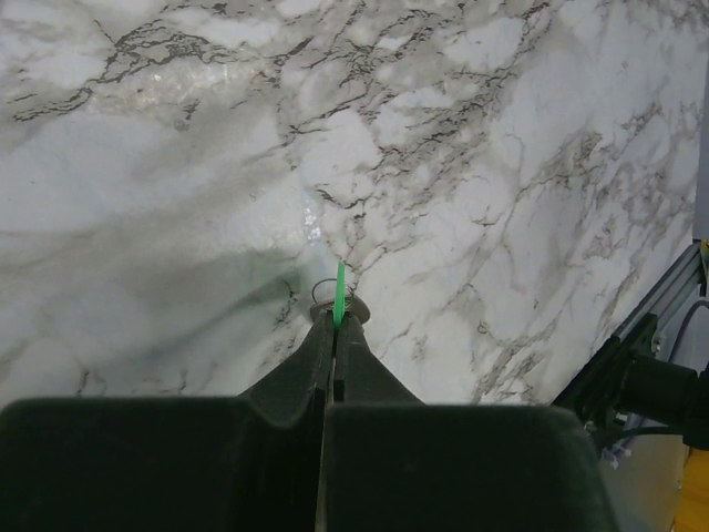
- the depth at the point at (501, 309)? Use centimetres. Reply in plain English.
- 29.7 cm from the camera.
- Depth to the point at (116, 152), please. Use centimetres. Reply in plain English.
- Looks like 13.4 cm.
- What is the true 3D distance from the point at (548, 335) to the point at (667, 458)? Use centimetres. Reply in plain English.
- roughly 56.2 cm
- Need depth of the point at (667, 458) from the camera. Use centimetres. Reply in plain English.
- Looks like 70.6 cm.
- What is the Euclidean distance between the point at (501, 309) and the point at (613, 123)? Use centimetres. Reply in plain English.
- 20.6 cm
